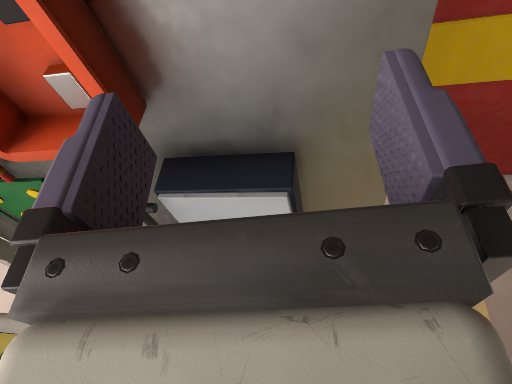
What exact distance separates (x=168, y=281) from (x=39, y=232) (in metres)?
0.045

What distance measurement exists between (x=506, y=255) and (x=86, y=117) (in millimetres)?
125

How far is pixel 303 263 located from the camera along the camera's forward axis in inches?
2.46

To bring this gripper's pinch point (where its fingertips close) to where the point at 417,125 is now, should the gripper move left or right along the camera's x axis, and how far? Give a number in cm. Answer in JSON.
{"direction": "right", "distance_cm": 4.5}

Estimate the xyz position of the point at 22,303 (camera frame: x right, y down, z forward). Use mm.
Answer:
(-50, 24, 68)

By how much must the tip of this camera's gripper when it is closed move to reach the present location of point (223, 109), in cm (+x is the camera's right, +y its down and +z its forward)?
(-3.0, -4.9, 18.7)

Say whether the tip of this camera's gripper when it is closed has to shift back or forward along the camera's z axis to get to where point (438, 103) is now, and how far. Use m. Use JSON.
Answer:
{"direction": "back", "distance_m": 0.040}

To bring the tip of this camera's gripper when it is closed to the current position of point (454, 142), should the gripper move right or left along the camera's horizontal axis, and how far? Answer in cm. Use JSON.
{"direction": "right", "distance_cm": 5.2}

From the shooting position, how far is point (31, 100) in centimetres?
32.5

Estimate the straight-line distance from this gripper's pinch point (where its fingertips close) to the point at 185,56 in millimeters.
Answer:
172

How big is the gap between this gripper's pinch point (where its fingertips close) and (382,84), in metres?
0.049

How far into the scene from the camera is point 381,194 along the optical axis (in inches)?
16.22

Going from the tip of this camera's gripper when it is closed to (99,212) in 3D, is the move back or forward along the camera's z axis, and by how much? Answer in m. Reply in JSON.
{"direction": "back", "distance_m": 0.025}

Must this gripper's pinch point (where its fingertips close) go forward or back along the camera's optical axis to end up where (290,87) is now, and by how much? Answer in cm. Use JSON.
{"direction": "forward", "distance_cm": 15.6}

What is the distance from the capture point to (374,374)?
5.0 cm

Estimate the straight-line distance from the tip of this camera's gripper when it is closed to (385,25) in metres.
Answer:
0.164

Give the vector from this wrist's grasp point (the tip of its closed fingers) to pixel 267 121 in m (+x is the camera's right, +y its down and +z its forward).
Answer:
(0.014, -0.039, 0.194)

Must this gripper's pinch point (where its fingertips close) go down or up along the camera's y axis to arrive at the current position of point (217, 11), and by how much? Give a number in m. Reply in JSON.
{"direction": "up", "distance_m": 0.100}

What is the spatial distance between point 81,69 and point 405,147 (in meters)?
0.221

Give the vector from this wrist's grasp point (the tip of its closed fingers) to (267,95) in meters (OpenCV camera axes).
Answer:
(0.013, -0.057, 0.166)
